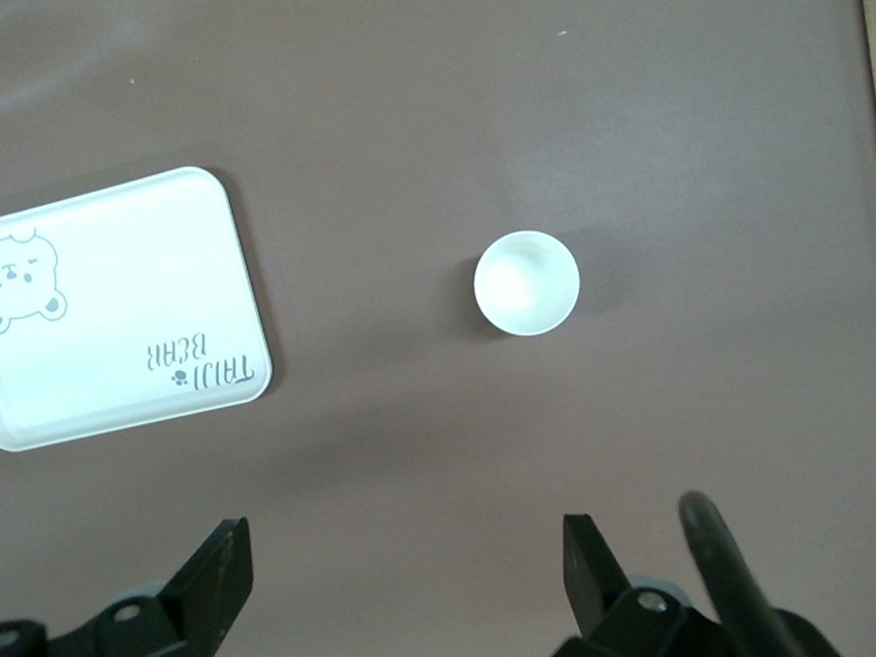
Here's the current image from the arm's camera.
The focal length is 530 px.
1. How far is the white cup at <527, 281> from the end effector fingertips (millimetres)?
321 millimetres
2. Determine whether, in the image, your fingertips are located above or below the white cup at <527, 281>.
below
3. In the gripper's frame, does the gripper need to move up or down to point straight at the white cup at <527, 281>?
up
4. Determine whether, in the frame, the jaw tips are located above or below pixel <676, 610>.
above
